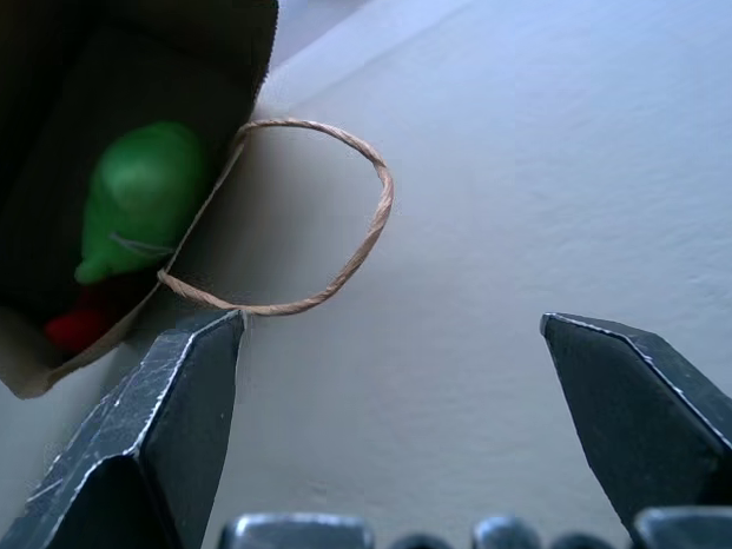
viewer distance to point 101,231: 23 centimetres
point 414,503 vs point 487,11 farther: point 487,11
true distance point 446,498 to point 140,237: 18 centimetres
